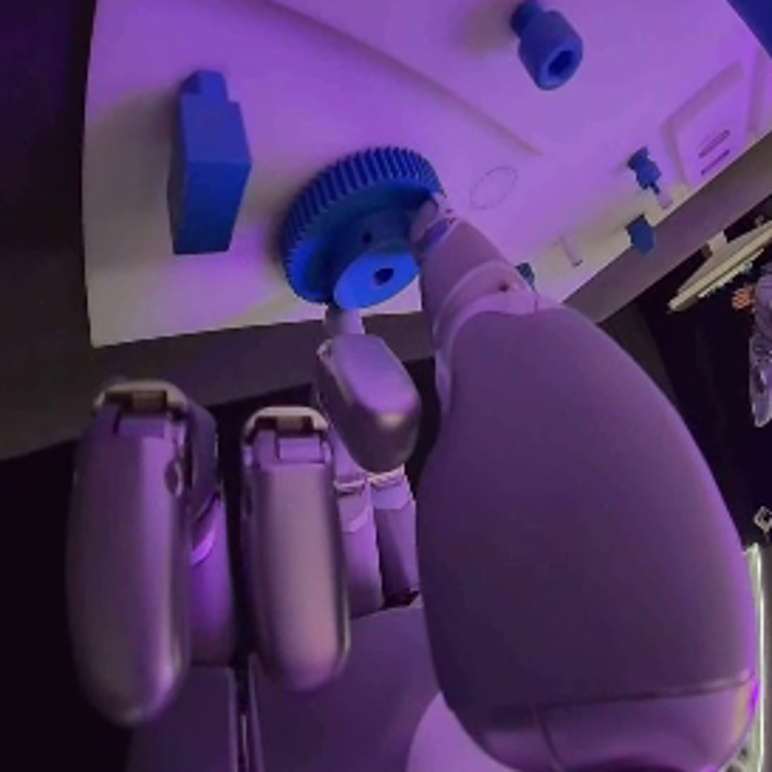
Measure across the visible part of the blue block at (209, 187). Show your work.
Actual size ≈ 3.1 cm
Opposite edges: (209, 72), (209, 253)
Size in pixels = 253 - 72 = 181 px
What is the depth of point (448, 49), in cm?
7.5
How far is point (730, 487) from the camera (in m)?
2.399
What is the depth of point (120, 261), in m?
0.086
